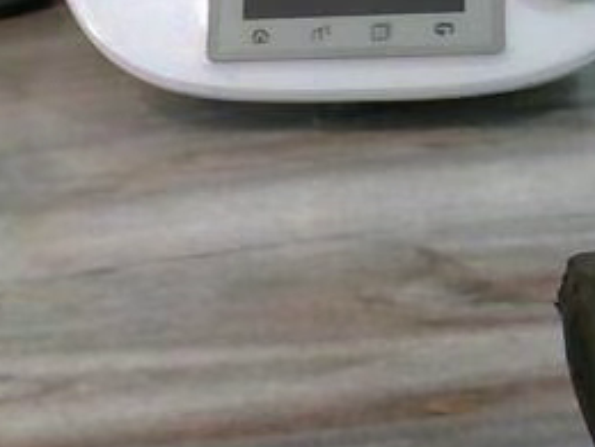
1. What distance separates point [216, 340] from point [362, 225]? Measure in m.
0.08 metres.
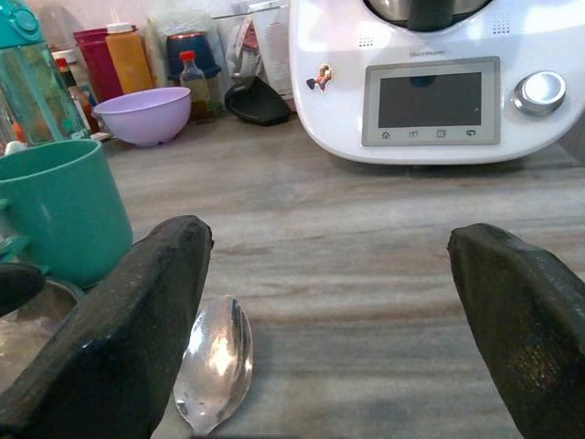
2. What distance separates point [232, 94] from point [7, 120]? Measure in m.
0.29 metres.
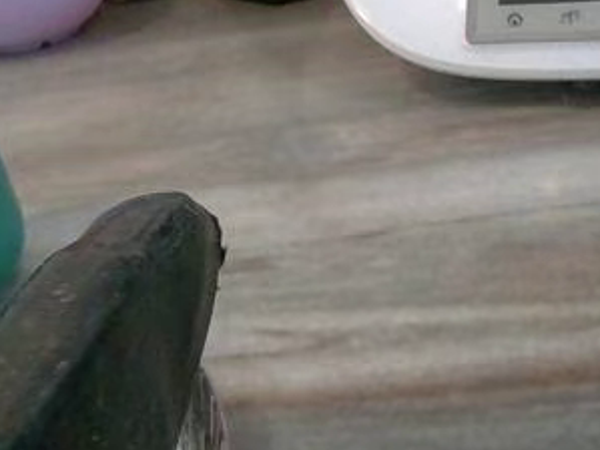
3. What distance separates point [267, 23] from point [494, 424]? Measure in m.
0.39 metres.
